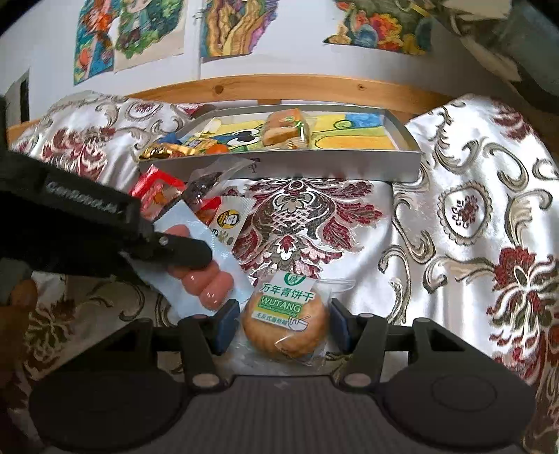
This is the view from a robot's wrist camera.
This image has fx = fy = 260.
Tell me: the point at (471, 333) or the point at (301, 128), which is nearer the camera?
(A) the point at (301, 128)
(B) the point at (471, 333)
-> B
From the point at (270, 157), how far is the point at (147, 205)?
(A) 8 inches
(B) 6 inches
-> B
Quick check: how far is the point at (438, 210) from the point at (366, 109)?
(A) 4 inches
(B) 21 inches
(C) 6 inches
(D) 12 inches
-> D
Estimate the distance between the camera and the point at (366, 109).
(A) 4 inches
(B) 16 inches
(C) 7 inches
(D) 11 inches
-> B
